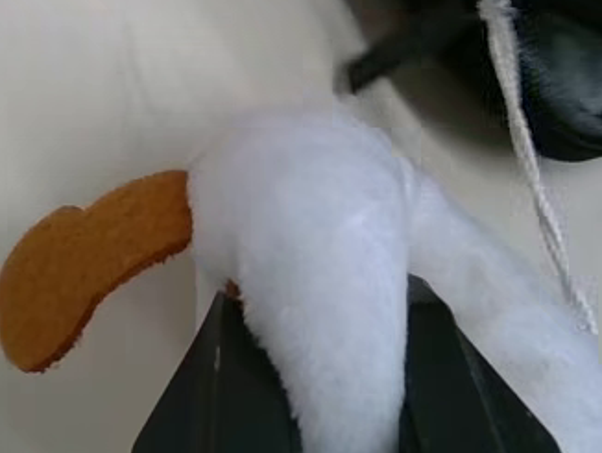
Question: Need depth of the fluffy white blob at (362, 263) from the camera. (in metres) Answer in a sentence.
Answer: From the look of it, the fluffy white blob at (362, 263) is 0.07 meters from the camera.

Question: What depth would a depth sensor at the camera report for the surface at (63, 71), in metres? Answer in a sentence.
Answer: The estimated depth of the surface at (63, 71) from the camera is 0.12 meters.

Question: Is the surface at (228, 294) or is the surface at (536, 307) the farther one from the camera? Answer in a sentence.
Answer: Of the surface at (228, 294) and the surface at (536, 307), the more distant from the viewpoint is the surface at (536, 307).

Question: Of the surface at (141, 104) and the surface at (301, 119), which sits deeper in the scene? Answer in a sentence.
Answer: Comparing the surface at (301, 119) and the surface at (141, 104), the more distant object is the surface at (141, 104).

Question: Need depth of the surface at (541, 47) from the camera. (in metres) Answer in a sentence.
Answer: In this image, the depth of the surface at (541, 47) is roughly 0.13 meters.

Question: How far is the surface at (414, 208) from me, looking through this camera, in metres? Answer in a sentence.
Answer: The camera's distance to the surface at (414, 208) comes out to 0.10 meters.

